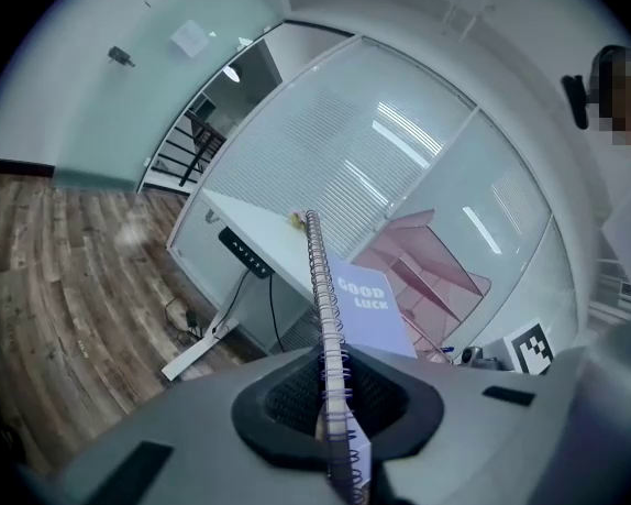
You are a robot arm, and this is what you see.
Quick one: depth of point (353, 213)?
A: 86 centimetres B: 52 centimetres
A
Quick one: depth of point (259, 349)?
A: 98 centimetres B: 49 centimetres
A
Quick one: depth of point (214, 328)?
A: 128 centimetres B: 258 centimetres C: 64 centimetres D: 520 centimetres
C
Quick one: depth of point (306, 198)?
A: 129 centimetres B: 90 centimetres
B
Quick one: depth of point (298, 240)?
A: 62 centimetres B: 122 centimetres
A
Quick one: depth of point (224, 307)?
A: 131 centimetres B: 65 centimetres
B
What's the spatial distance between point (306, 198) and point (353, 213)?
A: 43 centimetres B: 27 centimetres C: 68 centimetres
B
